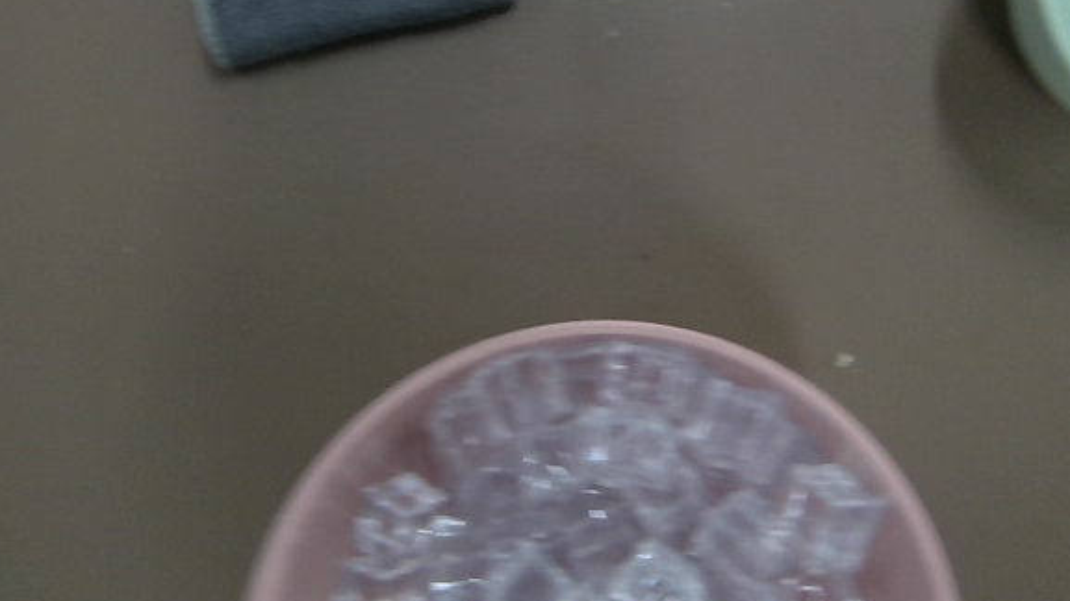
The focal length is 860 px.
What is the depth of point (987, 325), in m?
0.34
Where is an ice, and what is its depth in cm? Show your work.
Position in the image: (835, 512)
Edge pixels: (834, 464), (834, 572)
Span in the image = 572 - 464 = 108 px
Real span ≈ 3.5 cm
Depth = focal length × real span / span in the image = 860 × 3.5 / 108 = 27.9 cm
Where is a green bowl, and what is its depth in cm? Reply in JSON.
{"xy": [1044, 2], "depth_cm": 29.3}
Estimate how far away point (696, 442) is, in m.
0.27
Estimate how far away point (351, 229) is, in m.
0.34
